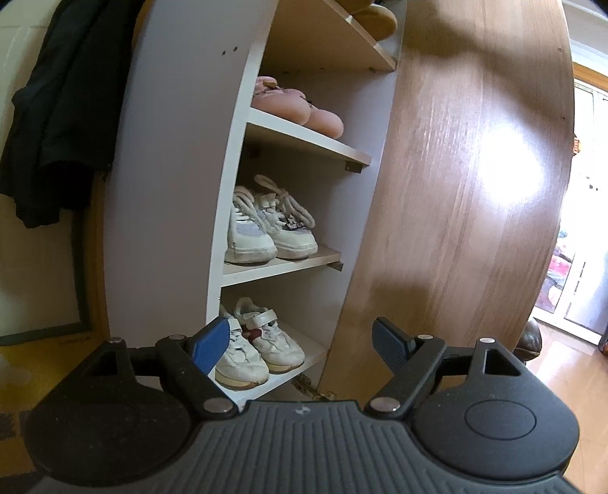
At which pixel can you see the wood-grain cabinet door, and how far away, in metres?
(475,171), 0.333 metres

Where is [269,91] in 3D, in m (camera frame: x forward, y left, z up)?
(0.288, 0.037, 0.187)

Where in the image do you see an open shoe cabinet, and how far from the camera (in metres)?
(179,182), 0.269 metres

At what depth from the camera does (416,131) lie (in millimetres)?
374

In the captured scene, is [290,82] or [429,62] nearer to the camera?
[429,62]

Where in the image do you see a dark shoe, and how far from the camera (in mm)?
(530, 338), 333 mm

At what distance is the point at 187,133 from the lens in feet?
0.83

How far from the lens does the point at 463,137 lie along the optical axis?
33.5 centimetres

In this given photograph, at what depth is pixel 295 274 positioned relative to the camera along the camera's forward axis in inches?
21.53

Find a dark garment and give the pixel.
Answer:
(57, 106)

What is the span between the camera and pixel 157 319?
0.34 m

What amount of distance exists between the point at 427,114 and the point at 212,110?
1.024ft

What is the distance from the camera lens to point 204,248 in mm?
246

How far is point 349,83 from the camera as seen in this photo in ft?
1.40

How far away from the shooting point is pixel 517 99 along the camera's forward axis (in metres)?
0.27

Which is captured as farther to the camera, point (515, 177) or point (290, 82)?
point (290, 82)

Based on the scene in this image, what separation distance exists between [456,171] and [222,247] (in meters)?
0.33

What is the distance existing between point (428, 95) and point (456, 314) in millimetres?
336

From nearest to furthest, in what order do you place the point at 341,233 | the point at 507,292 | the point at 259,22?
the point at 259,22, the point at 507,292, the point at 341,233

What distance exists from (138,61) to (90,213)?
0.36 m

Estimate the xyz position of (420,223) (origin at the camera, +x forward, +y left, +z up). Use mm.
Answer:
(393, -176, 44)
